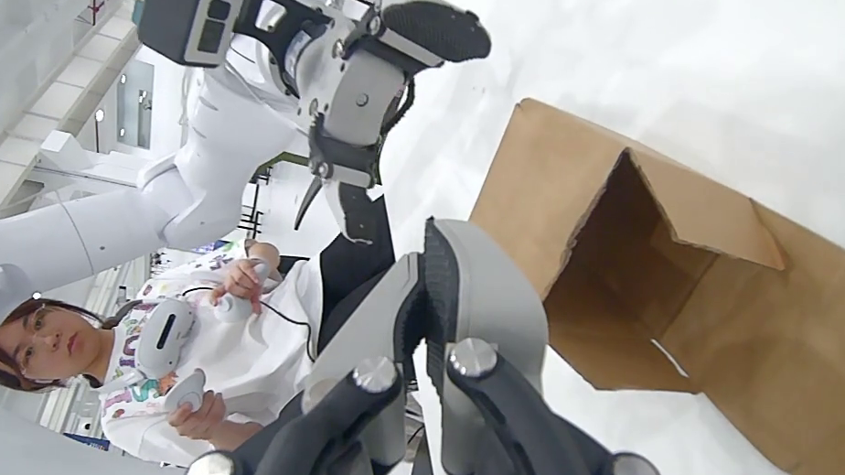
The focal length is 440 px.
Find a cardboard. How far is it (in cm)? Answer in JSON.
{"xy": [833, 367], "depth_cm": 14.8}
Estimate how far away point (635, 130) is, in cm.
25.3
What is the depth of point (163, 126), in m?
4.756
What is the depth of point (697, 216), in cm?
15.0
